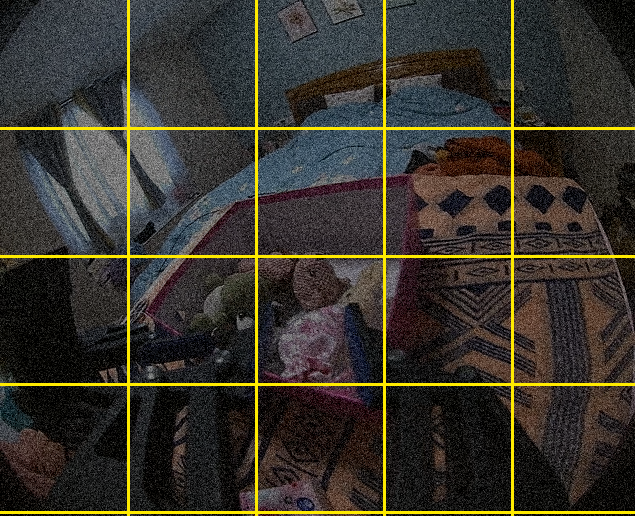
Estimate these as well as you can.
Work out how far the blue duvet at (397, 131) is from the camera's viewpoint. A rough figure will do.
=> About 1.1 m.
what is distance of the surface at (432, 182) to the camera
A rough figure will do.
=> 0.4 m from the camera.
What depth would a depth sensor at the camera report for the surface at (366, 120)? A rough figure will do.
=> It's 1.2 m away.
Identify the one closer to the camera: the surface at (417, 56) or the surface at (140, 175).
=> Closer: the surface at (417, 56)
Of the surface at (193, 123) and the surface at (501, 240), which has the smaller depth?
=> The surface at (501, 240) is closest.
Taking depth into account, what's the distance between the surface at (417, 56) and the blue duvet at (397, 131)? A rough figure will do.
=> Estimated: 0.9 m.
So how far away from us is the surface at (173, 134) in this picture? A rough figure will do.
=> Roughly 2.1 m from the viewpoint.
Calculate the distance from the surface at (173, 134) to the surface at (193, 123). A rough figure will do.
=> I get 0.3 m.
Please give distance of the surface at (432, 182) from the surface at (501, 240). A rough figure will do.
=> roughly 0.2 m
